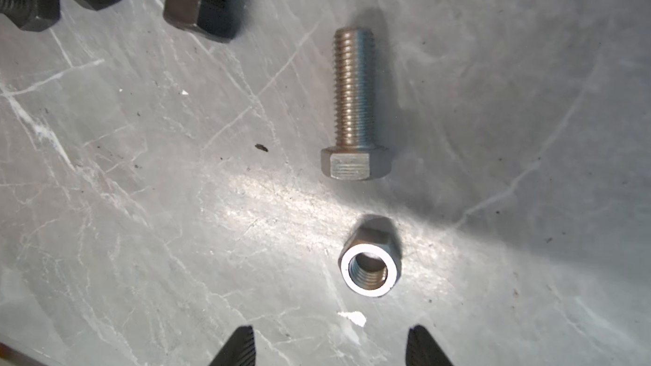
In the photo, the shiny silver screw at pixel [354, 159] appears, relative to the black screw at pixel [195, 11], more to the right.
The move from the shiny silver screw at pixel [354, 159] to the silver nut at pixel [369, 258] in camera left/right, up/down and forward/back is 0.9 cm to the right, 4.0 cm down and 2.9 cm forward.
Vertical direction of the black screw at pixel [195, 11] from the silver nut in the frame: up
